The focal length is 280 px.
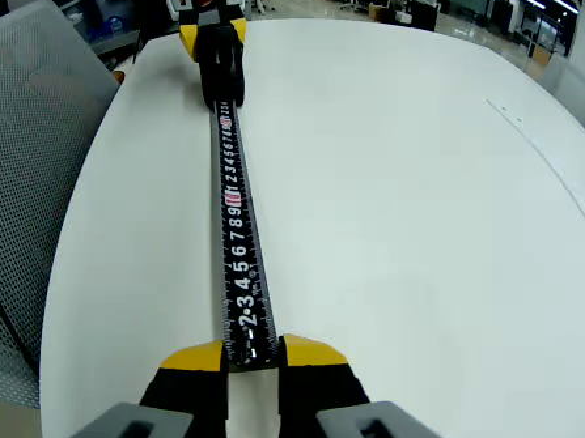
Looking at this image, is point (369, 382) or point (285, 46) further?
point (285, 46)

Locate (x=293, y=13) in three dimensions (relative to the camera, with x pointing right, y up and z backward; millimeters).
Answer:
(123, 2938, -3189)

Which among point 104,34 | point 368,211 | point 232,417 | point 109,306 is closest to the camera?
point 232,417

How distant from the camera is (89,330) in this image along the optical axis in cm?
12.7

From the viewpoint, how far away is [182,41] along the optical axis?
0.837 feet

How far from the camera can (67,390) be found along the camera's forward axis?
0.100 metres

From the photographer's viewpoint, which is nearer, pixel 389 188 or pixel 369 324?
pixel 369 324

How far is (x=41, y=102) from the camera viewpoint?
0.179 meters

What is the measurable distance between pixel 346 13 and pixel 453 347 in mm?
4614

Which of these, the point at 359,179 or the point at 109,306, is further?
the point at 359,179

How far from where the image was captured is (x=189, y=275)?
15.8 cm

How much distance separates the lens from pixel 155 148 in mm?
230

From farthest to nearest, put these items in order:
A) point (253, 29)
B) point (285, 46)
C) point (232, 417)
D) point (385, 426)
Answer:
point (253, 29) → point (285, 46) → point (232, 417) → point (385, 426)

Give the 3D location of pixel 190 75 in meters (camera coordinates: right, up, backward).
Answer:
(-0.138, 0.203, -0.331)

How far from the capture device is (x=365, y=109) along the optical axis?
28.4 centimetres

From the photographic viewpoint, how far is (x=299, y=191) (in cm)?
20.4

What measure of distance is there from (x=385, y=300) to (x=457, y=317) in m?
0.054

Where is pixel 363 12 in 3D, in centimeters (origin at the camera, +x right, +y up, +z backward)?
(130.6, 337.8, -355.3)

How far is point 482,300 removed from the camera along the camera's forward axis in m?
0.155

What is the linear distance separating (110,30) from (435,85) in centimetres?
127.3

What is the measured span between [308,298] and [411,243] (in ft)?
0.273

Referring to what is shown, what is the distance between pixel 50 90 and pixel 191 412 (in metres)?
0.335

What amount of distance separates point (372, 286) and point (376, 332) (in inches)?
1.13
